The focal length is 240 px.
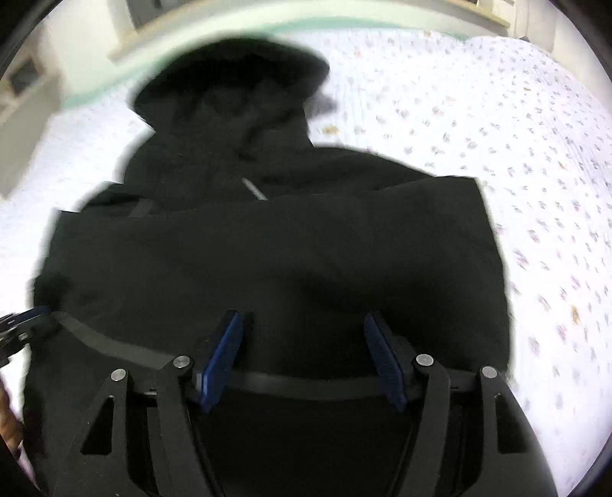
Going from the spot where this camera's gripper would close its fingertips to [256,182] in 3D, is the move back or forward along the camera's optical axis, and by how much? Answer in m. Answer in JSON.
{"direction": "forward", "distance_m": 0.062}

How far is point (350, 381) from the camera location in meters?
0.101

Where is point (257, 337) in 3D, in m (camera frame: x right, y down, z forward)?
(-0.023, 0.036, 0.111)

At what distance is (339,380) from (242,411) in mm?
48

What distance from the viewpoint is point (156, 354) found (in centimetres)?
10.6

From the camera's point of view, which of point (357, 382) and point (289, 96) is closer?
point (357, 382)

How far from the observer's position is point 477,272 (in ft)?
0.405

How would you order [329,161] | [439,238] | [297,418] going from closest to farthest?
[297,418] → [439,238] → [329,161]

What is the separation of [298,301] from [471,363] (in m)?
0.106

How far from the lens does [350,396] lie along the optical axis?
0.097m

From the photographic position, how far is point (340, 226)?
13.5cm

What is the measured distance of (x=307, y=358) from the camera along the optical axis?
10.6 centimetres

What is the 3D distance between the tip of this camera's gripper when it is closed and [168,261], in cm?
9.5

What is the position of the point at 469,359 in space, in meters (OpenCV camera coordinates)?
(0.094, 0.054, 0.103)

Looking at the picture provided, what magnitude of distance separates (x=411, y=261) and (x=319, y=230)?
0.056 meters

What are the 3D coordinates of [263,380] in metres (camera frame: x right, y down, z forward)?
(-0.020, 0.055, 0.101)

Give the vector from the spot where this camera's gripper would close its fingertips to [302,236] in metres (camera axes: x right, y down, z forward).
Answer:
(-0.003, -0.052, 0.003)

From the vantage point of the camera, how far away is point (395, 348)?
0.269ft

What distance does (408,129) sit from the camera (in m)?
0.240

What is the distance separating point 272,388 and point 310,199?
0.359ft

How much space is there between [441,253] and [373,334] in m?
0.069

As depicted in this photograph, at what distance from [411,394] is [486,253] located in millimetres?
124

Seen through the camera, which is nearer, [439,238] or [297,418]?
[297,418]

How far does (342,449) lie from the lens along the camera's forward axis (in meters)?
0.083

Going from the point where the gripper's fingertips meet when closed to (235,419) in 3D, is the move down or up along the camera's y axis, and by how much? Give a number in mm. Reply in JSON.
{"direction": "down", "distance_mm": 36}

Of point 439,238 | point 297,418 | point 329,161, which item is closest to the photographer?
point 297,418

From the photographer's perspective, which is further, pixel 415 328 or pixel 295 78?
pixel 295 78
